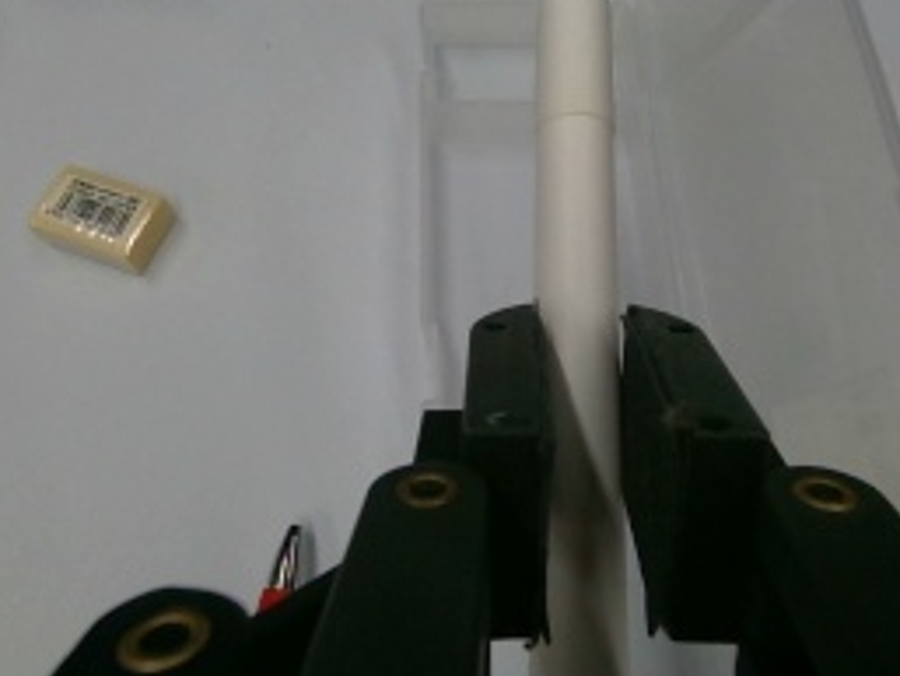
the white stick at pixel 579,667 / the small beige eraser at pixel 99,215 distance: 19.8 cm
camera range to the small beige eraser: 22.1 cm
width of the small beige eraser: 2.4 cm
